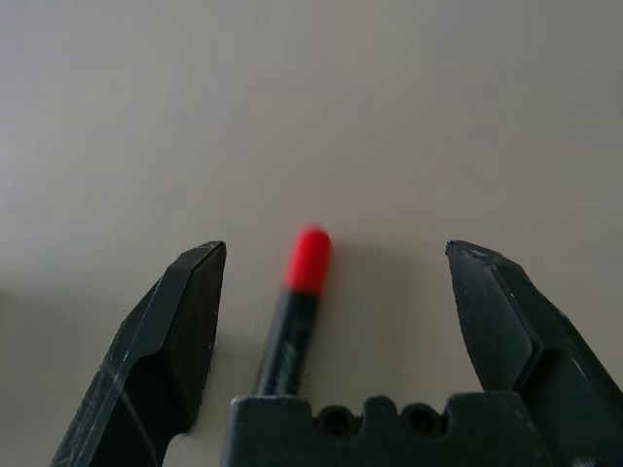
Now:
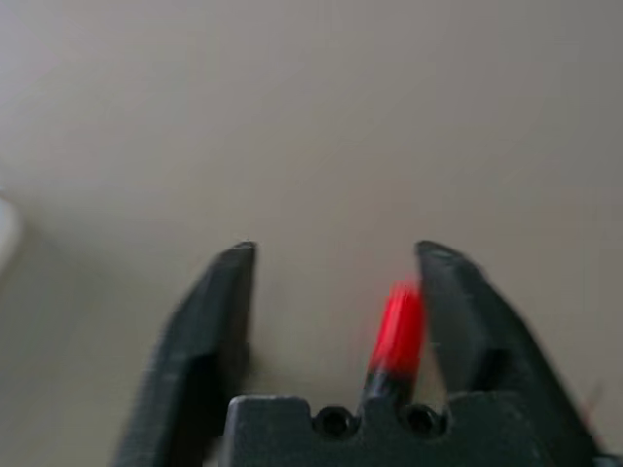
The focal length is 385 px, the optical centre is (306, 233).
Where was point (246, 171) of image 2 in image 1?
[183, 201]
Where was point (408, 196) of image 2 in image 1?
[312, 181]
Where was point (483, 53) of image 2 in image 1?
[346, 66]
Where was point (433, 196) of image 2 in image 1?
[332, 176]
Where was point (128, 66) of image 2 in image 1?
[76, 154]
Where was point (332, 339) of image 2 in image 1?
[276, 305]
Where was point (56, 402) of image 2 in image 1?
[59, 426]
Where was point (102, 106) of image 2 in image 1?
[61, 188]
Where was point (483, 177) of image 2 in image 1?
[367, 151]
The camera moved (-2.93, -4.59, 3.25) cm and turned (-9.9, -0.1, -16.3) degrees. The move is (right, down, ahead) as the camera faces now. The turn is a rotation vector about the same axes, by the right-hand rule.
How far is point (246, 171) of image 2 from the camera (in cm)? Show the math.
Match in image 1: (183, 201)
Lens distortion: small
With the camera's turn undone = (183, 201) rotated by (9.9, 0.1, 16.3) degrees = (203, 98)
Disparity in y = 98 - 171 = -73 px
Pixels from centre = 98 - 233 = -135 px
Depth = (focal length · move down - pixels from centre · move ahead) / disparity = (385 · (-4.59) - (-135) · 3.25) / (-73) = (-1767.15 - (-438.75)) / (-73) = -1328.4 / (-73) = 18.2 cm
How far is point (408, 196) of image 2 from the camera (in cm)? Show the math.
Match in image 1: (312, 181)
Lens distortion: small
With the camera's turn undone = (312, 181) rotated by (9.9, 0.1, 16.3) degrees = (337, 116)
Disparity in y = 116 - 196 = -80 px
Pixels from centre = 116 - 233 = -117 px
Depth = (focal length · move down - pixels from centre · move ahead) / disparity = (385 · (-4.59) - (-117) · 3.25) / (-80) = (-1767.15 - (-380.25)) / (-80) = -1386.9 / (-80) = 17.3 cm
